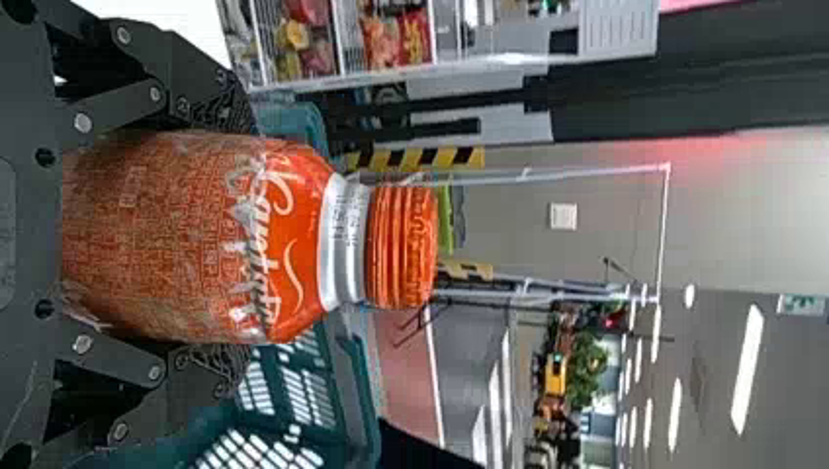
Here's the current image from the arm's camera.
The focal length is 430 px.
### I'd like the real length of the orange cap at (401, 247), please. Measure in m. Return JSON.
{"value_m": 0.04}

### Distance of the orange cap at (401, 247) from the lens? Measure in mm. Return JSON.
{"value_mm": 135}

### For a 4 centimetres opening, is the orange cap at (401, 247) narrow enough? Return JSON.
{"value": true}

